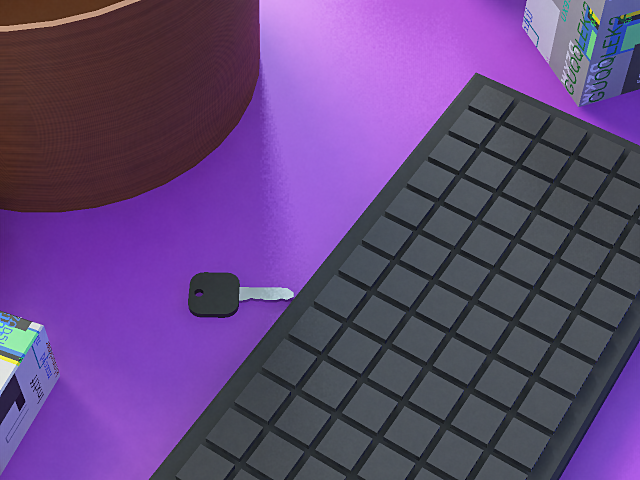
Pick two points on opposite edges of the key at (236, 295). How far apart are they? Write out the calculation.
Physical span: about 4.5 cm
Opposite edges: (189, 295), (293, 295)
Span in pixels = 293 - 189 = 104 px
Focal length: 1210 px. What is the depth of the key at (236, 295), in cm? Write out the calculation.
Depth = focal length * physical span / span in pixels = 1210 * 4.5 / 104 = 52.4 cm
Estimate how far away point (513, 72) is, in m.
0.61
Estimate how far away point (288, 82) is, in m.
0.60
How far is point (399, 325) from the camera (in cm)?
50.2
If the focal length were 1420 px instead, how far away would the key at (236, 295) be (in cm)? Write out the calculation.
Depth = focal length * physical span / span in pixels = 1420 * 4.5 / 104 = 61.4 cm
